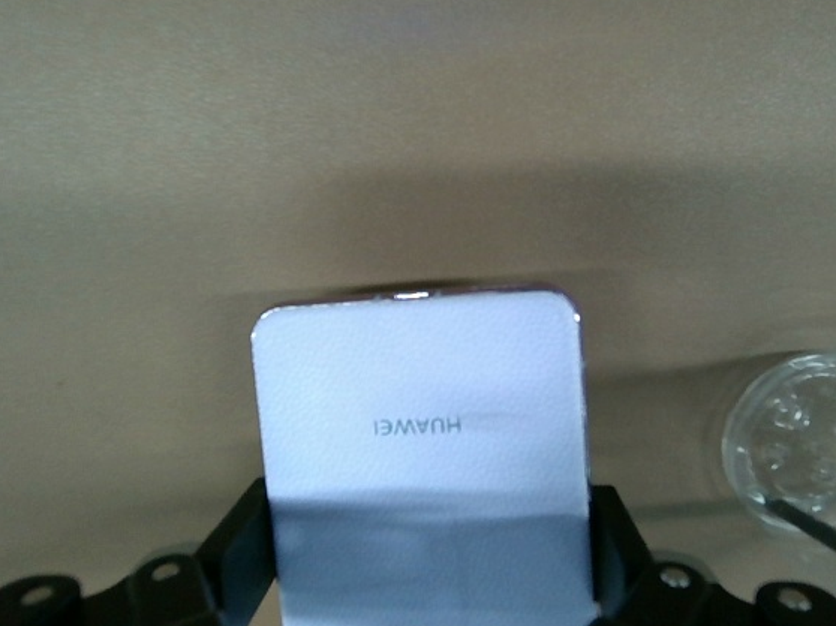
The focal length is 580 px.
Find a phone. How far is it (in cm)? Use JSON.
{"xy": [424, 412], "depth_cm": 13.2}
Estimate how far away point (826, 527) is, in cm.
18.0
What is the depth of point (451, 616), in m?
0.14
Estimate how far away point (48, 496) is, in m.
0.17
